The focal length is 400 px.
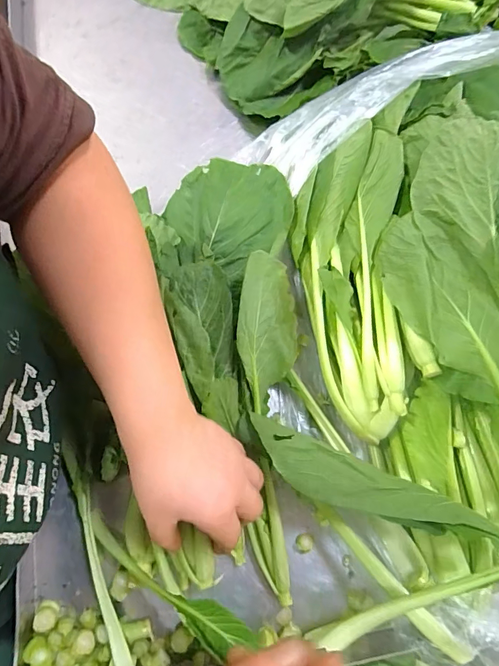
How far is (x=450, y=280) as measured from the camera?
34.3cm

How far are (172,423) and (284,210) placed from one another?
0.269 meters

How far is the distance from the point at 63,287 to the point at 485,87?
469 mm

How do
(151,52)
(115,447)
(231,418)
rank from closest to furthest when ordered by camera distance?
1. (115,447)
2. (231,418)
3. (151,52)

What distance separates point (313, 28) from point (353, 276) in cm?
32.3

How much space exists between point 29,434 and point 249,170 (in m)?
0.352

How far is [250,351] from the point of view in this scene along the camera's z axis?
0.370 m

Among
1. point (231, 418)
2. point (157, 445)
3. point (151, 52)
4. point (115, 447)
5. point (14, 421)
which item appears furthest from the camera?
point (151, 52)

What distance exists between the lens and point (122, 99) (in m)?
0.536

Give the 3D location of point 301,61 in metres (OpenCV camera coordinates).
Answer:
(0.063, -0.331, 0.504)

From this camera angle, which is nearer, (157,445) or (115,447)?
(157,445)

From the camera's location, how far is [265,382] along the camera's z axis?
1.258 ft

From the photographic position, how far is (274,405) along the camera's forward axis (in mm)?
410

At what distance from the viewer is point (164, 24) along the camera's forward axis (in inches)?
22.86

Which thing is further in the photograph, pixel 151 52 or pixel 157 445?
pixel 151 52

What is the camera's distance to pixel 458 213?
1.152ft

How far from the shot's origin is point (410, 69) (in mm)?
428

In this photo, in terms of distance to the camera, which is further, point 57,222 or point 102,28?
point 102,28

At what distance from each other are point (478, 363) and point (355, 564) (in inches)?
8.23

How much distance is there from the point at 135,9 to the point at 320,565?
0.757 metres

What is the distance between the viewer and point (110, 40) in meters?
0.575

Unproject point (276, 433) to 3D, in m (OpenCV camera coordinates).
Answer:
(0.023, 0.089, 0.343)

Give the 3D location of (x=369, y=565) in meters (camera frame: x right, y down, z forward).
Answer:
(0.098, 0.191, 0.321)
